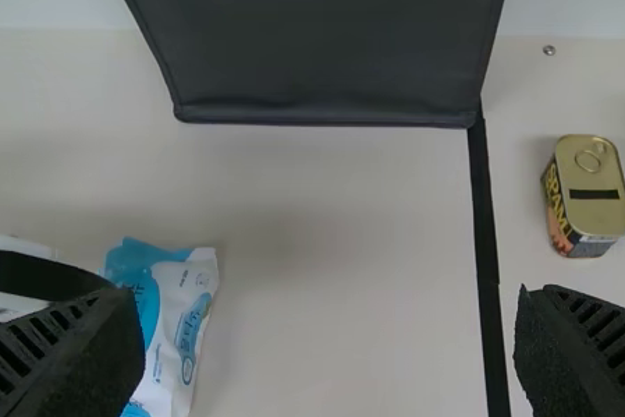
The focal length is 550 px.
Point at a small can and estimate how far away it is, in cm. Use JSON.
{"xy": [582, 183], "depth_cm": 46.4}
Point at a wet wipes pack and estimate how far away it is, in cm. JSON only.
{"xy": [174, 285], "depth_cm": 41.4}
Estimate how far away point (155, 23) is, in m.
0.440
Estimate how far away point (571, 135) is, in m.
0.487
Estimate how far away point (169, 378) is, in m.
0.394
